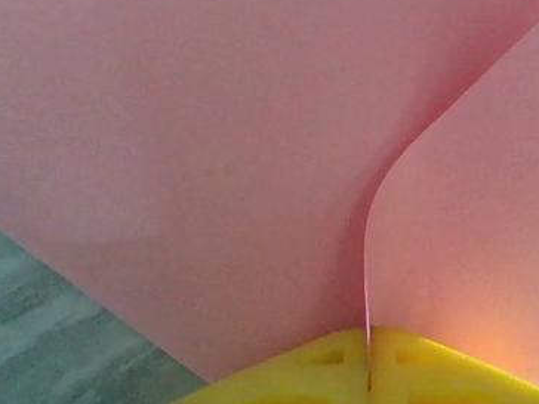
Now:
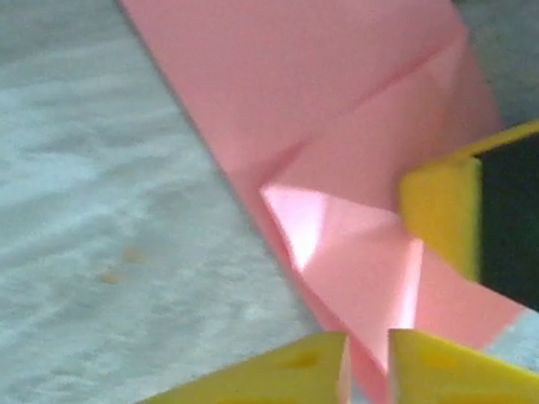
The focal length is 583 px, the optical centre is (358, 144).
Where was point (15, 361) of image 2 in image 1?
out of view
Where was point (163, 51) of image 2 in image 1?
[31, 118]
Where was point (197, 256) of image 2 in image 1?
out of view
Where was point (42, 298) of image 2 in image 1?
out of view
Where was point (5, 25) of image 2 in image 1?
out of view
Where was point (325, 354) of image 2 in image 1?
on the gripper
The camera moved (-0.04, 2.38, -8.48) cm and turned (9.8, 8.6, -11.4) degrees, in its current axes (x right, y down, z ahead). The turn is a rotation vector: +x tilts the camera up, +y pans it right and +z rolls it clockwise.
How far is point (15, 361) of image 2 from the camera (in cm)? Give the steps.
In image 1: out of view, so can't triangulate
Depth by eye ≈ 13.7 cm
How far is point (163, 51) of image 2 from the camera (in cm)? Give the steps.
In image 1: (31, 118)
Lens distortion: small
Corrected for the turn = (31, 118) rotated by (-9.8, -8.6, 11.4) degrees = (-91, 140)
Parallax in x = -91 − 163 = -254 px
Pixels from centre = -91 − 358 = -449 px
Depth = (focal length × move right − pixels from centre × move ahead) / parallax = (583 × (-0.04) − (-449) × (-8.48)) / (-254) = (-23.32 − 3807.52) / (-254) = -3830.84 / (-254) = 15.1 cm
